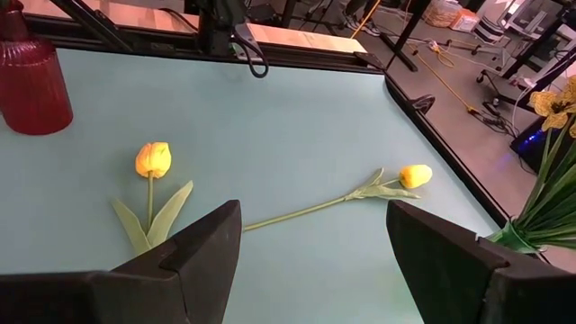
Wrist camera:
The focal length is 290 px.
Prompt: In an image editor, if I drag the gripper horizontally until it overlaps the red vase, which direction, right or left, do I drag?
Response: left

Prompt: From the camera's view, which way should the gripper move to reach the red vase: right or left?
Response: left

